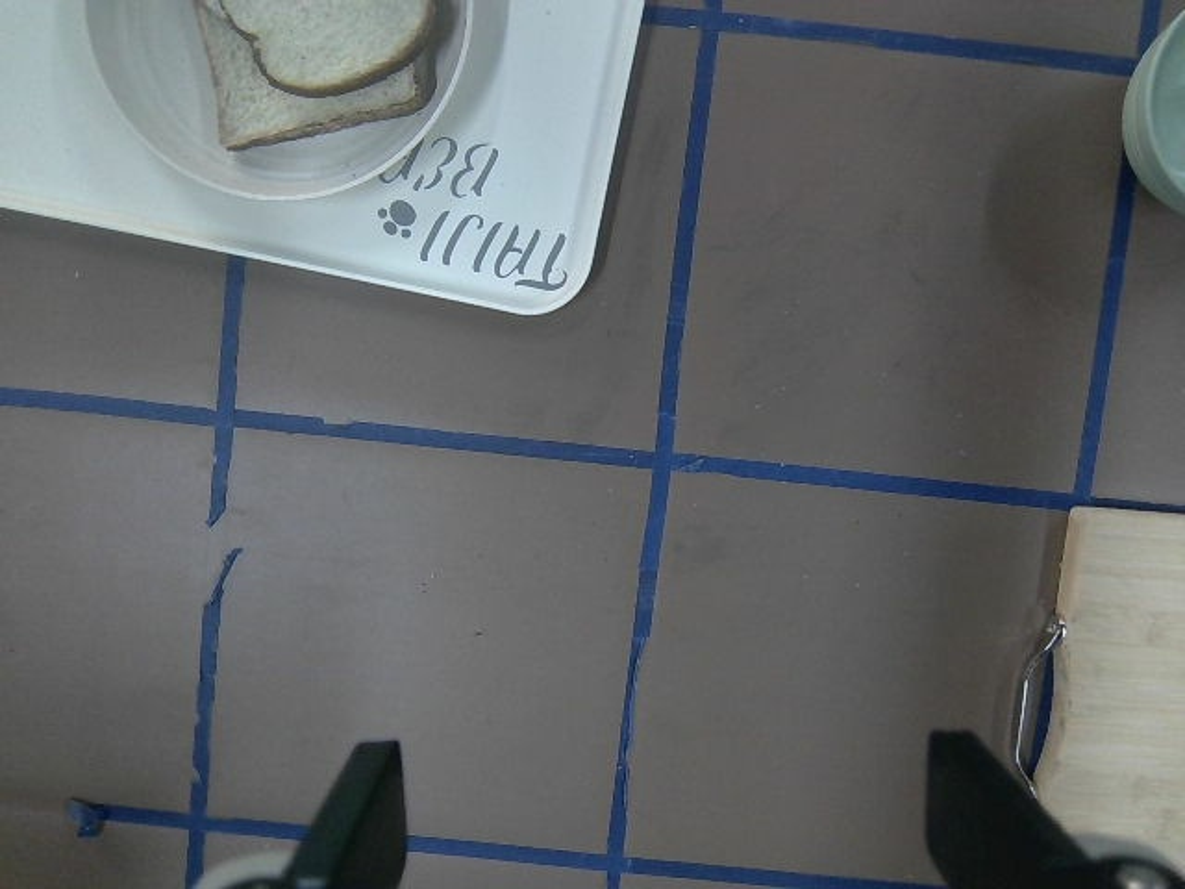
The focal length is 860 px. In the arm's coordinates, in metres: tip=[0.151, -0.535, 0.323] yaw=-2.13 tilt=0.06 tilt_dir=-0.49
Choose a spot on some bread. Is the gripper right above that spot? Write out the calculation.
Bread: pixel (319, 47)
Going straight down, the gripper lands at: (623, 529)
Gap right in the image ≈ -0.157 m
Gap up in the image ≈ 0.265 m
Image right, in the arm's axes = (cos(yaw), sin(yaw)) = (cos(-2.13), sin(-2.13)) = (-0.531, -0.848)
Image up, in the arm's axes = (-sin(yaw), cos(yaw)) = (0.848, -0.531)
Move = gap right × image right + gap up × image up = -0.157 × (-0.531, -0.848) + 0.265 × (0.848, -0.531) = (0.308, -0.008) m
New position = tip + move = (0.151, -0.535) + (0.308, -0.008) = (0.459, -0.543) m
Length of the move = √(0.308² + (-0.008)²) = 0.308 m
Lined up (within 0.02 m)? 0.308 ≥ 0.02, so no
